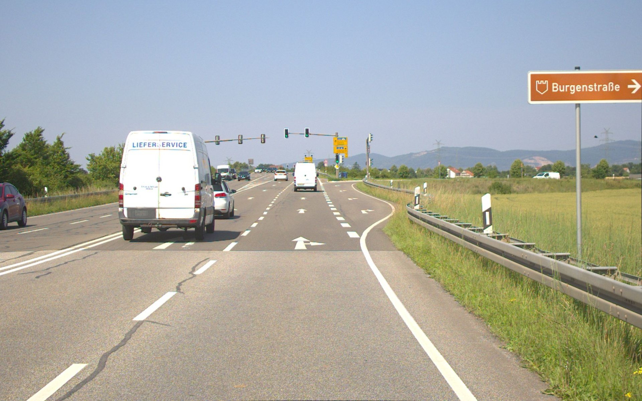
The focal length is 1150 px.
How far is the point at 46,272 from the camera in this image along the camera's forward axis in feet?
60.4

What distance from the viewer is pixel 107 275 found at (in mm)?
18198

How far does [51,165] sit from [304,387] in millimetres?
68131

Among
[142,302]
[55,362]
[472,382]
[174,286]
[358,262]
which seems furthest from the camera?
[358,262]

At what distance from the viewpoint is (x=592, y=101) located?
46.6 ft

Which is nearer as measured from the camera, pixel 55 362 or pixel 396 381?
pixel 396 381

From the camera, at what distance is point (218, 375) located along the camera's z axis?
29.5 ft

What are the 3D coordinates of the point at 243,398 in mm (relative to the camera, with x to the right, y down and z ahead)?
(-527, 1404, 8001)

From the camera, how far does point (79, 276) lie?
1786 centimetres

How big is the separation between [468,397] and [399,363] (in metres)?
1.53

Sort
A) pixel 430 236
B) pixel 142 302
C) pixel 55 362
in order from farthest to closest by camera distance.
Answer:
pixel 430 236 → pixel 142 302 → pixel 55 362

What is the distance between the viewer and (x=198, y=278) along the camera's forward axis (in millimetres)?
17626

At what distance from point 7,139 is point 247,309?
6017cm

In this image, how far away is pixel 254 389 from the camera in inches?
333

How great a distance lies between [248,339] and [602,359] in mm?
3746

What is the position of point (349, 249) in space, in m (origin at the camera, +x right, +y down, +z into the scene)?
(0.67, 1.15, 24.79)

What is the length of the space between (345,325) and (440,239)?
38.9ft

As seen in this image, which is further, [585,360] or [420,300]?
[420,300]

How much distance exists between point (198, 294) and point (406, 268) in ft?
17.7

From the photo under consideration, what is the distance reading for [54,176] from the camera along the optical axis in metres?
73.9

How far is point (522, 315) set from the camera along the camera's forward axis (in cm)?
1170

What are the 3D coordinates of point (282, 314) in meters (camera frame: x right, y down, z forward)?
(-0.41, 1.35, 13.11)

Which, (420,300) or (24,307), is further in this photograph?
(420,300)
